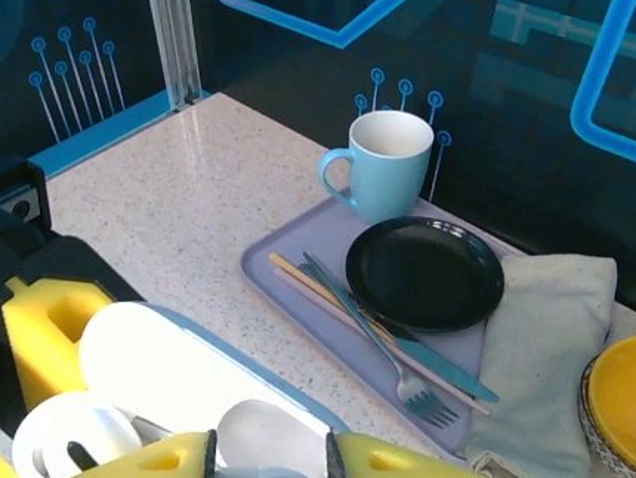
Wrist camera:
To move the white earbud at <71, 434> onto the spot where the black plate at <426, 274> is, which way and how far in camera left/right, up/down and forward/back?
[1] 19.1 centimeters to the left, 0.5 centimeters up and 47.2 centimeters forward
[2] 19.1 centimeters to the right, 0.5 centimeters up and 47.2 centimeters forward
Answer: [2]
Tell me: is the white earbud at <71, 434> closer to or farther from the camera than the fork at <413, 389>?
[1] farther
[2] closer
Answer: [2]
Which side is the fork at <413, 389> on compared to the white earbud at <71, 434> in the image, right or left?
[1] left
[2] right
Answer: [2]
When the black plate at <426, 274> is moved to the fork at <413, 389>, is the motion up or down in the image?
[1] down
[2] up
Answer: [1]
Is the black plate at <426, 274> narrow enough to fit between fingers that open to 35 centimeters?
[1] No
[2] Yes
Answer: [2]
